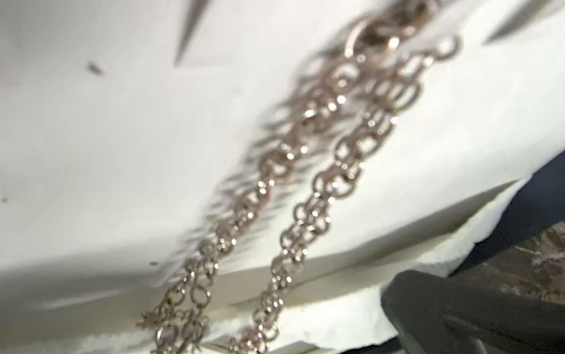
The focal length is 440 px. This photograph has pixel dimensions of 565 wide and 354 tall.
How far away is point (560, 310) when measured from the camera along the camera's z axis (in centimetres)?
14.7

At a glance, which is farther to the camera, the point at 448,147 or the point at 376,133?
the point at 448,147

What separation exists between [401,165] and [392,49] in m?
0.044

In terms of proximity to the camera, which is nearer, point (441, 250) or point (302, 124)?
point (302, 124)

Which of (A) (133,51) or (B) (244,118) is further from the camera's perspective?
(B) (244,118)

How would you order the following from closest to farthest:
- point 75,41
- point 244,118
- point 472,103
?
point 75,41, point 244,118, point 472,103

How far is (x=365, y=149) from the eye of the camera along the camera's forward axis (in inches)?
3.59

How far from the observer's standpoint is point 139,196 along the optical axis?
0.243 ft

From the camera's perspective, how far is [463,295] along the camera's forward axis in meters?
0.156

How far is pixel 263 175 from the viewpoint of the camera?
0.280ft

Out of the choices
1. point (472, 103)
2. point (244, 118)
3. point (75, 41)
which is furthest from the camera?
point (472, 103)

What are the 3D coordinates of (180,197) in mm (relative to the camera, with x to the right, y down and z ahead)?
(-19, 3, 80)

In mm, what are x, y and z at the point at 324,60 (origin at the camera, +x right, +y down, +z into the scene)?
(5, -15, 63)

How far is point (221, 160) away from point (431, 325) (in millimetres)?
102

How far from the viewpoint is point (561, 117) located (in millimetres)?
126

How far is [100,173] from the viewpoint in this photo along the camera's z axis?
0.064 metres

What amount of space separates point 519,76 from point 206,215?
2.46 inches

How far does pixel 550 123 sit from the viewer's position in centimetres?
12.7

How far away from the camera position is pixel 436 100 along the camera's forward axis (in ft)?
0.282

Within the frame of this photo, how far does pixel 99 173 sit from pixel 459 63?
5.9 centimetres

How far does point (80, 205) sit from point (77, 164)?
11 millimetres

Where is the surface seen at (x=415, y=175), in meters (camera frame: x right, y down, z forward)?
(0.030, -0.001, 0.117)

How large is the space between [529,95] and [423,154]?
0.072ft
